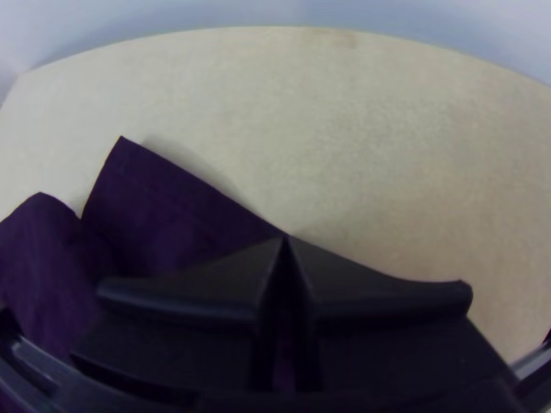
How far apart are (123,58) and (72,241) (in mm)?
172

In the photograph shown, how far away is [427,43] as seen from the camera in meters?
0.139

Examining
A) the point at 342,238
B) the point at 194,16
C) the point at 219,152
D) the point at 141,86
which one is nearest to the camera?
the point at 342,238

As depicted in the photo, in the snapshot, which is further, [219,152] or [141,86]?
[141,86]

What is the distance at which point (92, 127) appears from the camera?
165mm

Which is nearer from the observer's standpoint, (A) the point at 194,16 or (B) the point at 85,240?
(B) the point at 85,240

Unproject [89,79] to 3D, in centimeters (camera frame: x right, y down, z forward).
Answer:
(-18.6, -11.6, 18.8)

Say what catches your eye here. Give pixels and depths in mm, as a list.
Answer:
- t-shirt [156,207]: 125 mm

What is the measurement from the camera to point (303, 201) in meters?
0.123

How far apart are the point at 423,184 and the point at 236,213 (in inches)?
3.62

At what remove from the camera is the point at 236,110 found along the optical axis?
144mm

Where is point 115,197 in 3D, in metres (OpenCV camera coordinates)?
(-0.091, -0.003, 0.131)

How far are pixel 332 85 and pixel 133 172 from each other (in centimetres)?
12.5

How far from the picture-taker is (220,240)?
117 mm

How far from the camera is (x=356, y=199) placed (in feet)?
0.390

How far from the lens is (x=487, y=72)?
12.5cm

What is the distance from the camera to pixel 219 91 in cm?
15.0

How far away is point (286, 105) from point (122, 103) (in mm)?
129
